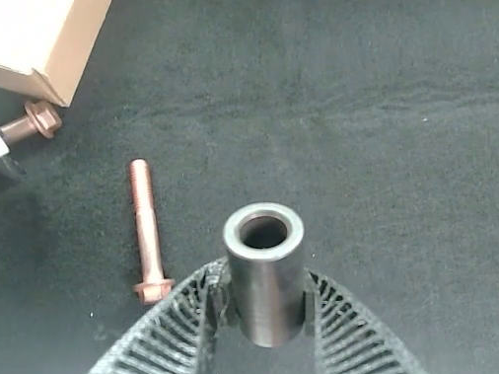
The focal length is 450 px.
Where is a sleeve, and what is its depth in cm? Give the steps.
Position in the image: (265, 273)
Opposite edges: (231, 274), (304, 274)
Size in the image = 304 - 231 = 73 px
True size: about 1.8 cm
Distance = focal length * true size / size in the image = 450 * 1.8 / 73 = 11.1 cm
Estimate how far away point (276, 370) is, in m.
0.236
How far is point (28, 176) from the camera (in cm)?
23.9
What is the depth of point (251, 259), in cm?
10.2
